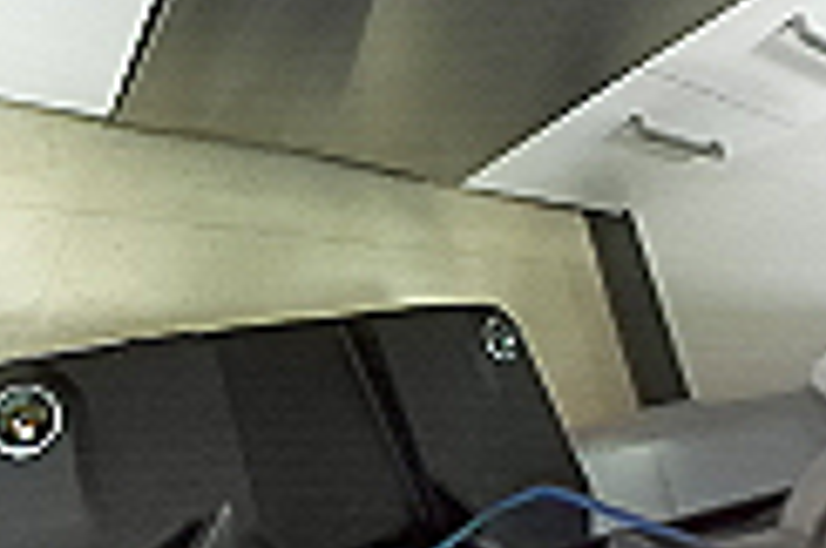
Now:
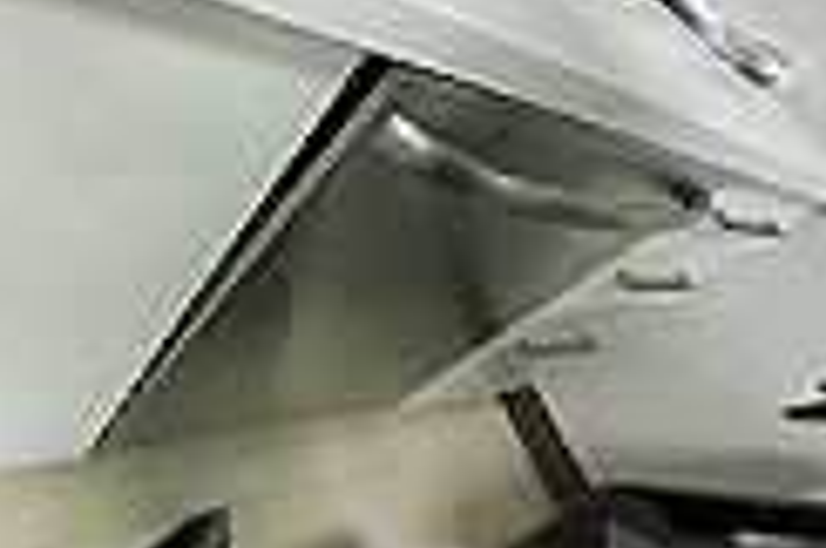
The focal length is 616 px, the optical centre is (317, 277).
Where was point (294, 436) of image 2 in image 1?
[346, 187]
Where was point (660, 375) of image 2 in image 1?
[797, 208]
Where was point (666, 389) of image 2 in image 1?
[800, 225]
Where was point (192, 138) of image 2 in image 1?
out of view
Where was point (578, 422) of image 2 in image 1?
[675, 257]
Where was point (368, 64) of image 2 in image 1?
out of view
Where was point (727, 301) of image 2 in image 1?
out of view
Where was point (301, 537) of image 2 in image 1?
[330, 281]
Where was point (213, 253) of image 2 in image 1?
out of view
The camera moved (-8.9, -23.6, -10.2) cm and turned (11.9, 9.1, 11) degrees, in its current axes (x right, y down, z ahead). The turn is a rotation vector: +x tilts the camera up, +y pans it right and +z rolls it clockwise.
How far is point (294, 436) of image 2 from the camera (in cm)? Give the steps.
Match in image 1: (346, 187)
Lens distortion: small
Corrected for the turn = (346, 187) rotated by (-11.9, -9.1, -11) degrees = (243, 321)
Parallax in y = 321 - 436 = -115 px
Pixels from centre = 321 - 277 = 44 px
Depth = (focal length * move down - pixels from centre * move ahead) / parallax = (616 * (-23.6) - 44 * (-10.2)) / (-115) = (-14537.6 - (-448.8)) / (-115) = -14088.8 / (-115) = 122.5 cm
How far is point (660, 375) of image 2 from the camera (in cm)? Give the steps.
Match in image 1: (797, 208)
Lens distortion: small
Corrected for the turn = (797, 208) rotated by (-11.9, -9.1, -11) degrees = (644, 265)
Parallax in y = 265 - 375 = -110 px
Pixels from centre = 265 - 277 = -12 px
Depth = (focal length * move down - pixels from centre * move ahead) / parallax = (616 * (-23.6) - (-12) * (-10.2)) / (-110) = (-14537.6 - 122.4) / (-110) = -14660 / (-110) = 133.3 cm
